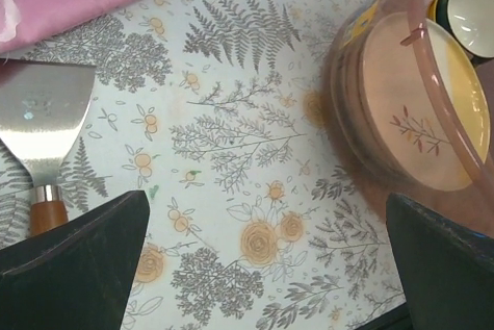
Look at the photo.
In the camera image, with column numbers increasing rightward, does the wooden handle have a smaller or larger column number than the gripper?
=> smaller
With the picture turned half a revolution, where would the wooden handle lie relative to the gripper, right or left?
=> right
